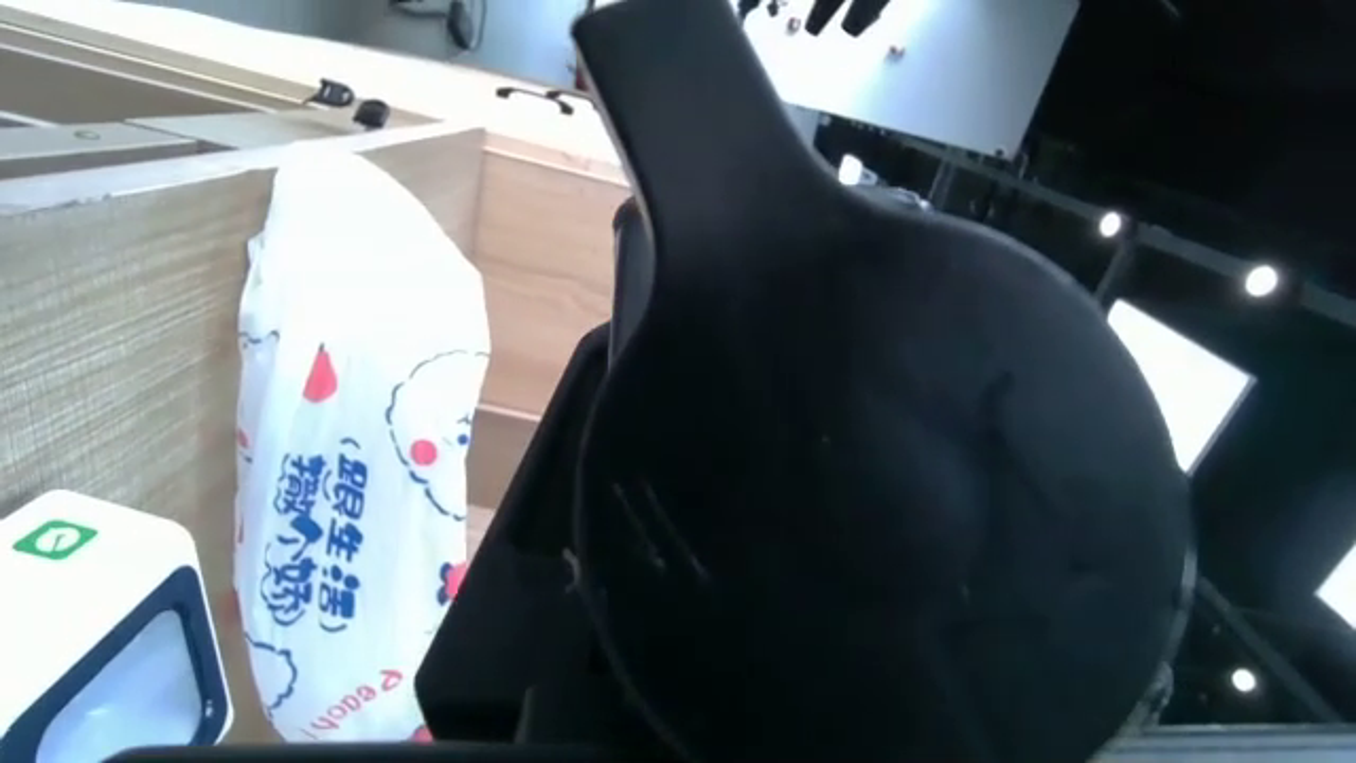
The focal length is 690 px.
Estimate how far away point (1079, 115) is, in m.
3.610
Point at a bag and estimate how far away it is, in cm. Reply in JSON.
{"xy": [363, 488], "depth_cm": 35.9}
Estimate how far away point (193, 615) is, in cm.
26.2
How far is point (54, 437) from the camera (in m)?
0.251
